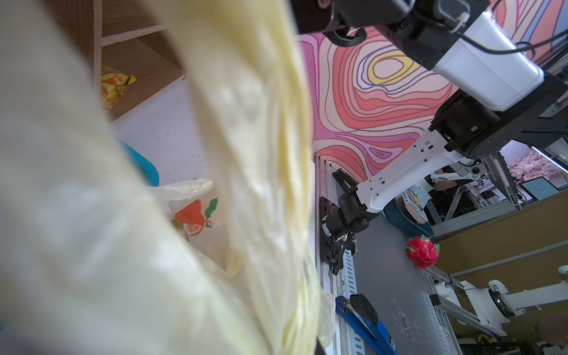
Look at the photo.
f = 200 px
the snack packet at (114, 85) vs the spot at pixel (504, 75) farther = snack packet at (114, 85)
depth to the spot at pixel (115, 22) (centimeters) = 27.2
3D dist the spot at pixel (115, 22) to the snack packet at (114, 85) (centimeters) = 13.7
